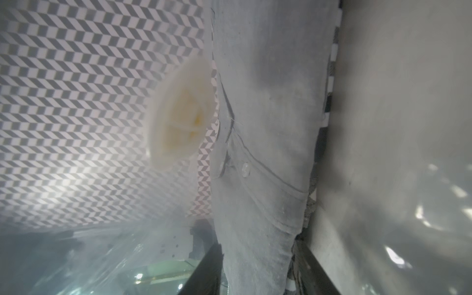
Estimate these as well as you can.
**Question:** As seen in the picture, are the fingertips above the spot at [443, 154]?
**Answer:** no

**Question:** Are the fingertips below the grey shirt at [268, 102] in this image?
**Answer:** yes

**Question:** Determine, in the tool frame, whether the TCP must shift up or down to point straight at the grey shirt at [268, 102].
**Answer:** up

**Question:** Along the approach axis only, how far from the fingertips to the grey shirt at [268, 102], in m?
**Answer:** 0.043

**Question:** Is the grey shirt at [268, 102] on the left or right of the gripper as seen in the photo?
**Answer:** right

